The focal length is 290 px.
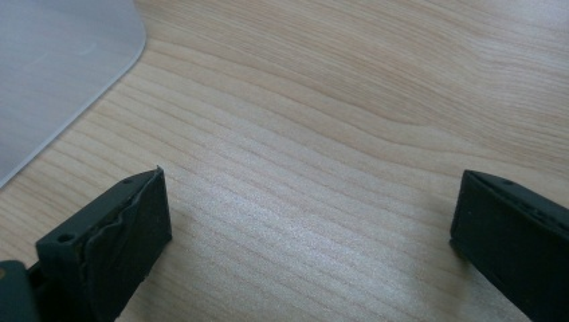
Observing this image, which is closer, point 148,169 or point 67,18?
point 148,169

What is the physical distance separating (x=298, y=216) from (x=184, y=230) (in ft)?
0.127

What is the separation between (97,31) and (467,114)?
0.562 feet

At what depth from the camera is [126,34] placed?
5.43 inches

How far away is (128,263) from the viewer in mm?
65

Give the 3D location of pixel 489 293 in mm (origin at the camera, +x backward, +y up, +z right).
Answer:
(-90, -41, 64)

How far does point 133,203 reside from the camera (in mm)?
67

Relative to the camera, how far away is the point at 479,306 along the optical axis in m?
0.088

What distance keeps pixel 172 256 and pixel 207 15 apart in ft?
0.383

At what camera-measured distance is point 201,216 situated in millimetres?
100

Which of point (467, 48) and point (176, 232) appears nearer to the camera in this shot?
point (176, 232)

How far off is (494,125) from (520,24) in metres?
0.066

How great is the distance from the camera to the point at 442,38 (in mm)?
139

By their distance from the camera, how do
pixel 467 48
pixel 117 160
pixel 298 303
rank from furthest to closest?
pixel 467 48
pixel 117 160
pixel 298 303

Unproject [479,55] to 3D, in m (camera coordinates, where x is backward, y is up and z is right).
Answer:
(-0.134, 0.049, 0.091)

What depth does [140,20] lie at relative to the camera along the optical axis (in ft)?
0.468

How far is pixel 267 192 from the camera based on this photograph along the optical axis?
4.10 inches

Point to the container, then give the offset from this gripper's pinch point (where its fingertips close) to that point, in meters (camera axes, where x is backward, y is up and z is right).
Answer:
(61, 74), offset (-0.014, 0.044, -0.106)
